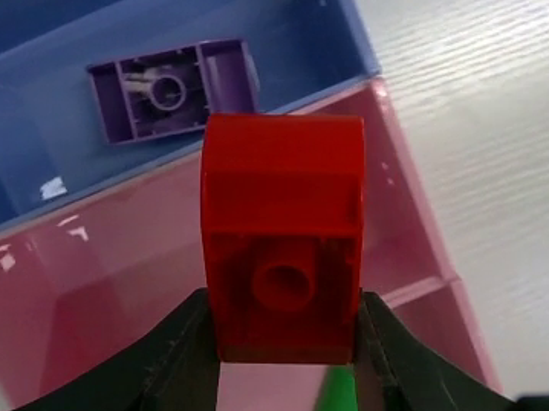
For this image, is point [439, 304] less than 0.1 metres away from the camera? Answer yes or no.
no
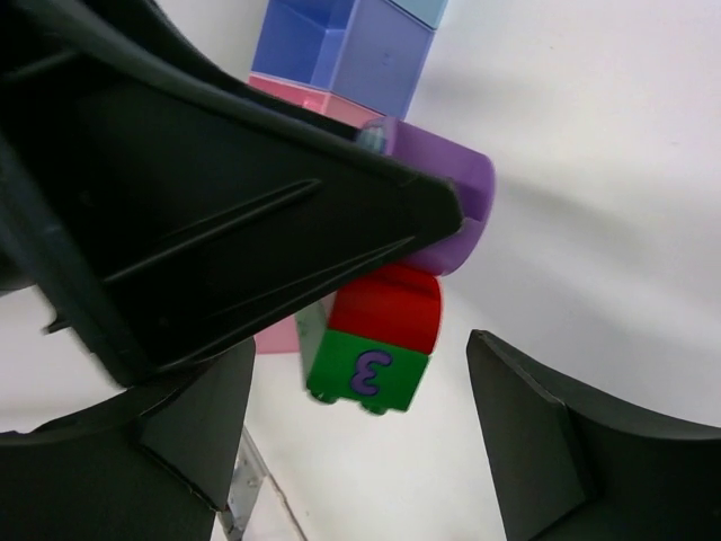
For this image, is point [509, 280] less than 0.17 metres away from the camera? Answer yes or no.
no
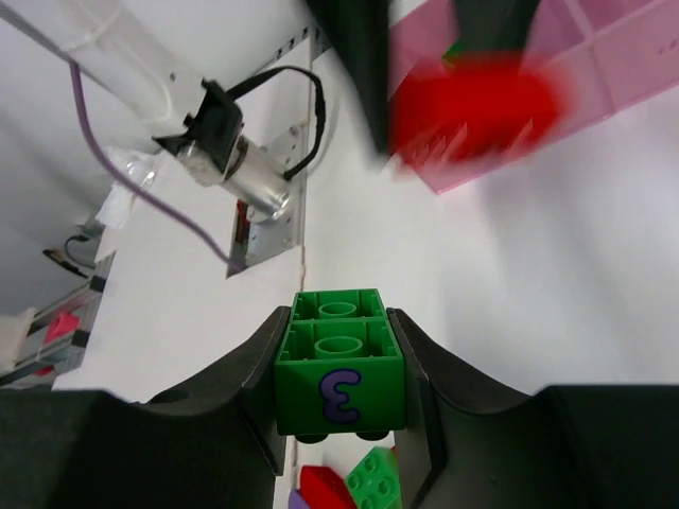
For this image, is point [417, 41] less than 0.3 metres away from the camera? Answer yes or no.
no
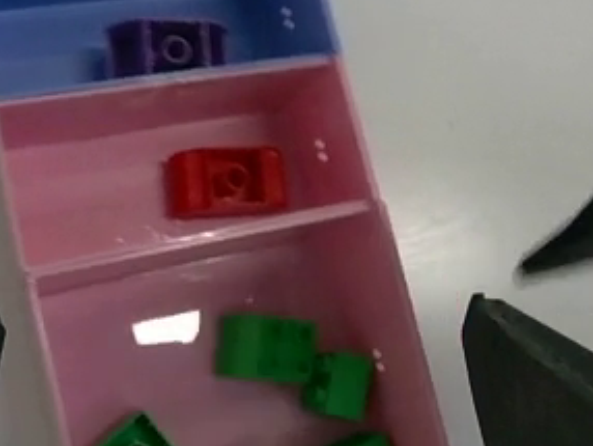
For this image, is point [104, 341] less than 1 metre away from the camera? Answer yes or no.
yes
